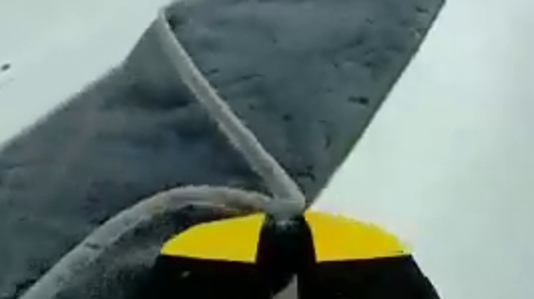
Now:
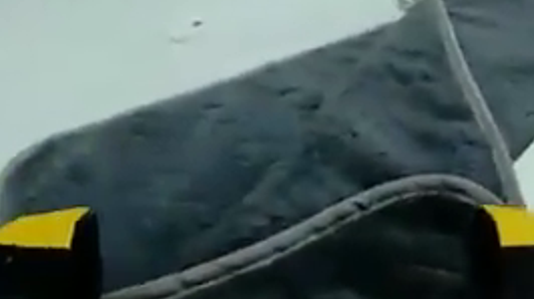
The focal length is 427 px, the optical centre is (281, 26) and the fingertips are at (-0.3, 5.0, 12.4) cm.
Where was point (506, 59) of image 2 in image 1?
[324, 36]
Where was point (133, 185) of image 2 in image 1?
out of view
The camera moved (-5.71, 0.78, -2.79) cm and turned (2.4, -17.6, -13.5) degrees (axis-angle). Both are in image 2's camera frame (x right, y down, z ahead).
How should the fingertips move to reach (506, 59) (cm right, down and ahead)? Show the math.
In image 1: (324, 36)
Lens distortion: too large to triangulate
Depth: about 26.7 cm
Right of the camera: about 15.7 cm
Down from the camera: about 2.2 cm
Offset = (right, down, depth) - fingertips = (15.7, 2.2, 26.7) - (-0.3, 5.0, 12.4) = (16.0, -2.8, 14.3) cm
Between the fingers? no
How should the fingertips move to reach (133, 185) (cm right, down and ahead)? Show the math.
In image 1: out of view, so can't triangulate
Depth: about 18.5 cm
Right of the camera: about -7.0 cm
Down from the camera: about 7.6 cm
Offset = (right, down, depth) - fingertips = (-7.0, 7.6, 18.5) - (-0.3, 5.0, 12.4) = (-6.7, 2.6, 6.1) cm
Between the fingers? no
